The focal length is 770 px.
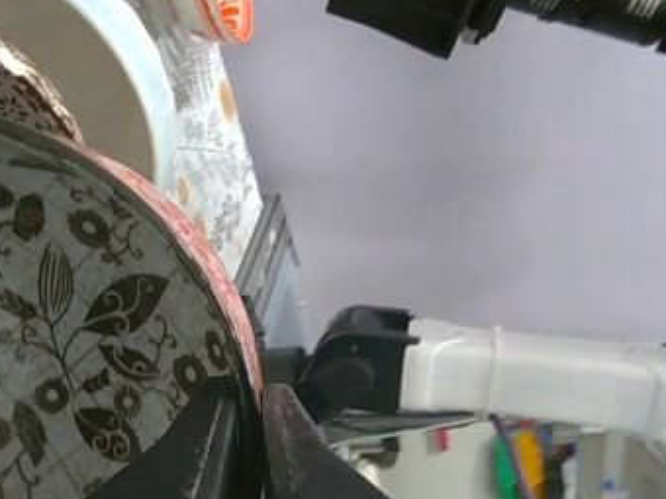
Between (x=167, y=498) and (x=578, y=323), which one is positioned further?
(x=578, y=323)

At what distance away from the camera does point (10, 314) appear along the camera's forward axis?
6.27 inches

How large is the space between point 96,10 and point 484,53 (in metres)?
0.600

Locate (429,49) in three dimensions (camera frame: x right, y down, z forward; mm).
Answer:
(58, -122, 488)

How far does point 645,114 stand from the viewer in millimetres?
779

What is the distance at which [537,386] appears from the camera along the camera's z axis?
0.562 metres

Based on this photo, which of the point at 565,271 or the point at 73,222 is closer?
the point at 73,222

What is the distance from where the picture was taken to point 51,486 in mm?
159

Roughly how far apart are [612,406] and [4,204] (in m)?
0.499

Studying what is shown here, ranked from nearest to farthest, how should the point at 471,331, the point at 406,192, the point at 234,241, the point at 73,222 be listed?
the point at 73,222
the point at 471,331
the point at 234,241
the point at 406,192

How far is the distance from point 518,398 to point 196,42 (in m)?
0.393

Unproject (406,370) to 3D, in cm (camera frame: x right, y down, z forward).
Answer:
(5.3, 8.8, 56.1)

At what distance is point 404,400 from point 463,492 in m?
2.647

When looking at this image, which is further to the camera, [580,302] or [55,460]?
[580,302]

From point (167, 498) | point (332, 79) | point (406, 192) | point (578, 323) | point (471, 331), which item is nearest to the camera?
point (167, 498)

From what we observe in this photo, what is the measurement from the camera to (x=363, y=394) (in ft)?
1.839

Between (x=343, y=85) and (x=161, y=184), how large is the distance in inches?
22.39

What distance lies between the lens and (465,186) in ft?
2.722

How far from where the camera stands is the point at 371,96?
0.788 m

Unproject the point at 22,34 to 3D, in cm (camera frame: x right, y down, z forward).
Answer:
(-8.6, -6.0, 21.0)

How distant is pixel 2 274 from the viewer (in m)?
0.157

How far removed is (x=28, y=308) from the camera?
159 mm

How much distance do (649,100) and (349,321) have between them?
0.396 meters
